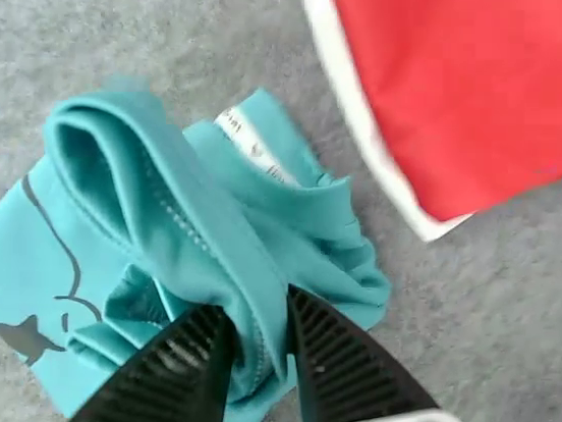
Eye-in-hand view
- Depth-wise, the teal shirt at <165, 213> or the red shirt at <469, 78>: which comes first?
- the teal shirt
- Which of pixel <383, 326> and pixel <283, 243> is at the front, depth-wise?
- pixel <283, 243>
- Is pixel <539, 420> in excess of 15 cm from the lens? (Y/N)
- Y
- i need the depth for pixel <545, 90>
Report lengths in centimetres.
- around 20.7 cm
